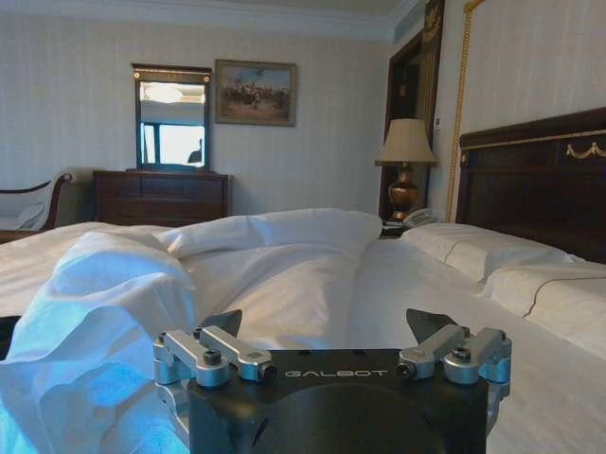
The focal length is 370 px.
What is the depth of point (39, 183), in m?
3.640
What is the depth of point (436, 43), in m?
2.670
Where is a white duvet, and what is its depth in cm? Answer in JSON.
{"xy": [77, 371], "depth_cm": 24.6}
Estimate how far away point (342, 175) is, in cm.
391.0
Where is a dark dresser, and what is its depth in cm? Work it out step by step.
Location: (133, 198)
Opposite edges: (97, 196), (229, 200)
Apparent size = sqrt((229 - 97)^2 + (200 - 196)^2) = 132 px
Real size ≈ 115.1 cm
Depth = focal length * real size / apparent size = 370 * 115.1 / 132 = 322.6 cm
